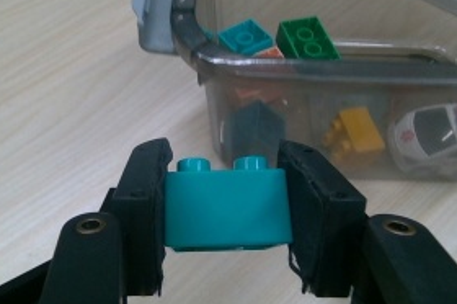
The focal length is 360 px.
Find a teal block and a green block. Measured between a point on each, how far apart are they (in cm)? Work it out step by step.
Teal block: pixel (227, 205), depth ~ 9.5 cm
Green block: pixel (304, 41), depth ~ 27.3 cm
Gap across the image ~ 12.6 cm
Depth gap = 27.3 - 9.5 = 17.8 cm
Straight-line distance = sqrt(gap across the image**2 + depth gap**2) = sqrt(12.6**2 + 17.8**2) = 21.8 cm
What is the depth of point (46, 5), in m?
0.346
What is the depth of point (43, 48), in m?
0.319
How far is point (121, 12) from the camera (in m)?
0.337
